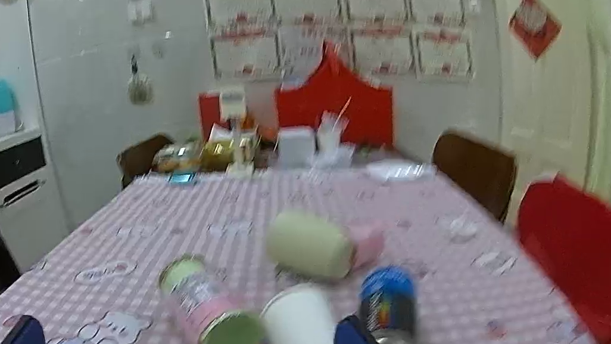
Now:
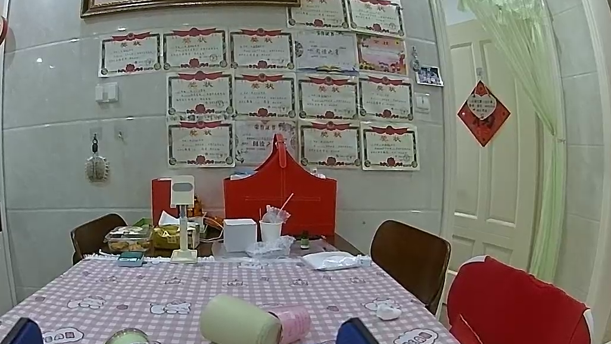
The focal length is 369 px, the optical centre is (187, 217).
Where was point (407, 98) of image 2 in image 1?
[457, 2]
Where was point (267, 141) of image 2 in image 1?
[316, 48]
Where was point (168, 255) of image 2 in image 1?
[222, 171]
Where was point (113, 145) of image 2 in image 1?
[153, 64]
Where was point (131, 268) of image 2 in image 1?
[183, 188]
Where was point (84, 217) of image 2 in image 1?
[130, 139]
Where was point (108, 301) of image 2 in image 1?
[161, 226]
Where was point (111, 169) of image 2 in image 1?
[153, 87]
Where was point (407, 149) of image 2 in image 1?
[461, 56]
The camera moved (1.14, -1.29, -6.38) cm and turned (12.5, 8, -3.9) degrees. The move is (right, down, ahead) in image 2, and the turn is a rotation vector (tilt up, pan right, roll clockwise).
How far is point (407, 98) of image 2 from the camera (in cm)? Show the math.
In image 1: (457, 2)
Lens distortion: too large to triangulate
Depth: about 132.5 cm
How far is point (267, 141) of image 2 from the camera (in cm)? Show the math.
In image 1: (316, 48)
Lens distortion: too large to triangulate
Depth: about 144.6 cm
